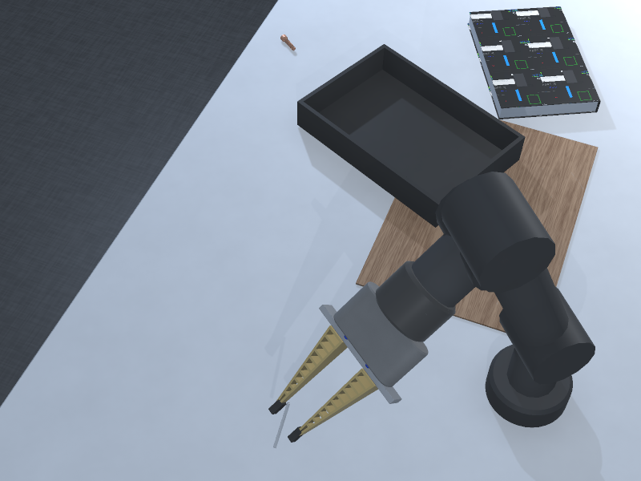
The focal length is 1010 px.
- the surface at column 409, row 194 vs the surface at column 589, row 347 nearer: the surface at column 589, row 347
- the book near column 532, row 63 camera depth: 1.43 m
- the tray near column 407, row 130 distance to camera: 1.37 m
- the surface at column 357, row 398 distance from viewpoint: 0.93 m
